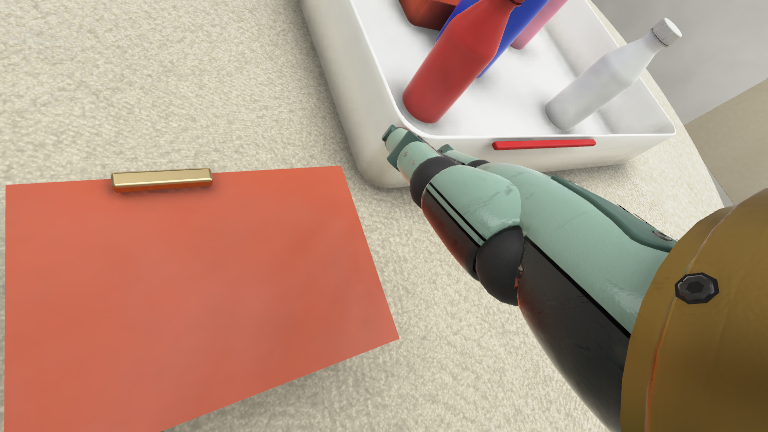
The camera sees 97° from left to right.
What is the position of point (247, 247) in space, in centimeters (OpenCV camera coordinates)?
(-8.4, 1.9, 21.0)

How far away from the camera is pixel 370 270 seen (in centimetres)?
24.0

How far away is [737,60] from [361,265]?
272.0cm

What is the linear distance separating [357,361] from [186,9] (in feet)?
1.226

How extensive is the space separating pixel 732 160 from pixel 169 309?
6.612 ft

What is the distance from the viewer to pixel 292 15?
408 millimetres

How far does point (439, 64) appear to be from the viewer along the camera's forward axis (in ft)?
1.177

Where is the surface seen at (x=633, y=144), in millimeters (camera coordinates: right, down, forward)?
(376, -108, 517)

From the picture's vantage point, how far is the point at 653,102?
0.587 meters

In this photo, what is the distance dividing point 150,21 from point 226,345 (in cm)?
31.4

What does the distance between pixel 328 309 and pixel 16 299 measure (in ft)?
0.480

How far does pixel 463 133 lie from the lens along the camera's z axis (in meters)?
0.450

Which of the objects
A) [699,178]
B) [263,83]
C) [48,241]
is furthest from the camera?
[699,178]

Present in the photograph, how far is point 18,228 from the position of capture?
0.166 m

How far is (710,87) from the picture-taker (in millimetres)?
1998

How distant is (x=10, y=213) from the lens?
6.59 inches

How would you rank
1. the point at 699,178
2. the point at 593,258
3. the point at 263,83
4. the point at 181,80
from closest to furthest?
the point at 593,258 → the point at 181,80 → the point at 263,83 → the point at 699,178

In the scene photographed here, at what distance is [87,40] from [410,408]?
400mm

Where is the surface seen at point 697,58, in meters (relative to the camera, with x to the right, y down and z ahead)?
(1.854, -0.932, 2.029)

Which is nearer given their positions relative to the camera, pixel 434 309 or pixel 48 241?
pixel 48 241

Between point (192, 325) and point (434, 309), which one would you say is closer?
point (192, 325)

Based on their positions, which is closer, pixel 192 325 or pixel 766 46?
pixel 192 325

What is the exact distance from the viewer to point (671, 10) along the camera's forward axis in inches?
82.65
